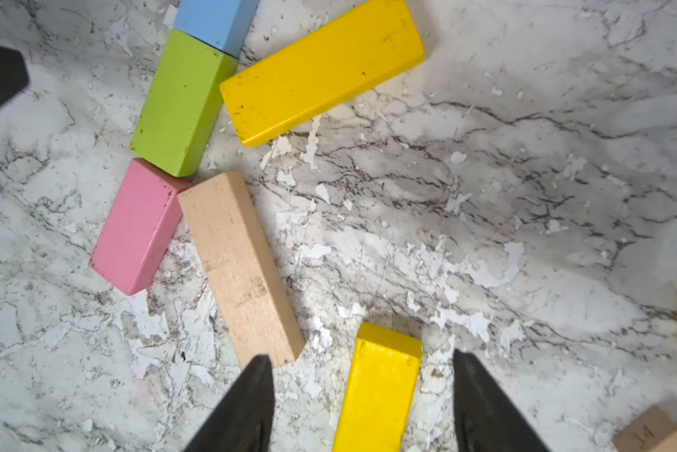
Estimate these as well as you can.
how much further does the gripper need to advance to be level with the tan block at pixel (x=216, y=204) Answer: 0.083 metres
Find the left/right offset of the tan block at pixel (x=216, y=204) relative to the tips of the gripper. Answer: left 0.067 metres
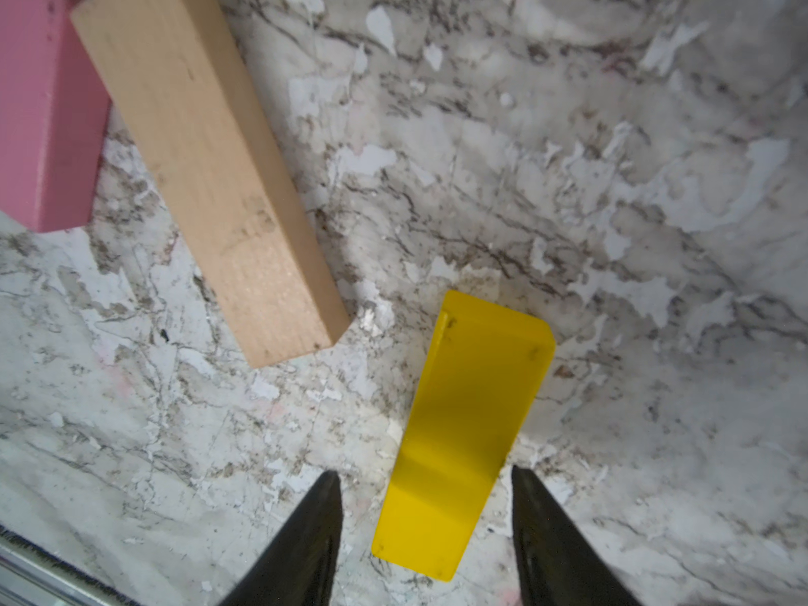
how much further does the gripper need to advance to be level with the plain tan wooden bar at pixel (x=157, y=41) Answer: 0.030 metres
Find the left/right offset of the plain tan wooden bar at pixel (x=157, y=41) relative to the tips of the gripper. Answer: left 0.059 metres
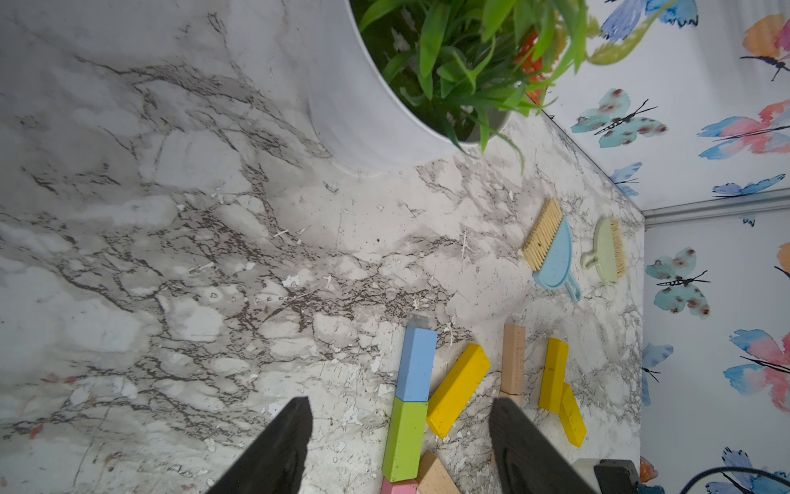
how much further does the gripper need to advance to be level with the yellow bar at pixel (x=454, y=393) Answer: 0.126 metres
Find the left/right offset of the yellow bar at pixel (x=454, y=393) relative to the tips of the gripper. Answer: right 0.055 metres
